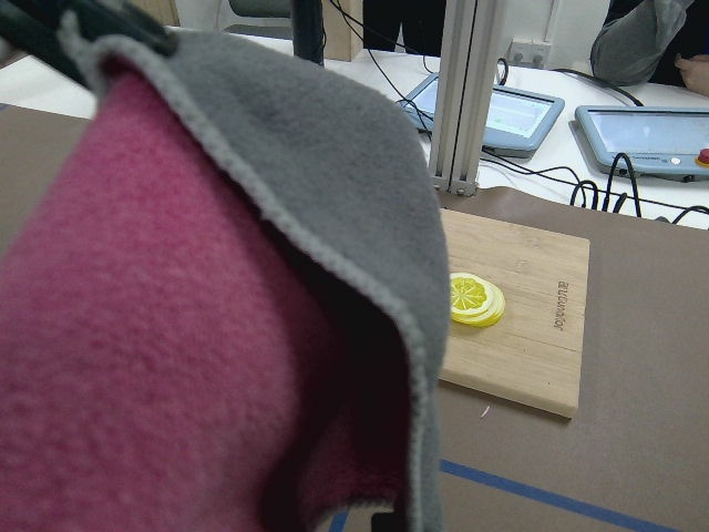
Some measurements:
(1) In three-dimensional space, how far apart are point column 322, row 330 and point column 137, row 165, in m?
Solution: 0.046 meters
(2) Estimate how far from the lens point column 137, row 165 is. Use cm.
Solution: 8.7 centimeters
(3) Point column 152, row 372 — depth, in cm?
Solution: 7.6 centimeters
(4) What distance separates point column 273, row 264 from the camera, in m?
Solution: 0.095 meters
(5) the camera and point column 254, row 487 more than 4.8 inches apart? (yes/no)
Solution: no
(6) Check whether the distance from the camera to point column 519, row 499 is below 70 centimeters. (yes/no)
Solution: yes
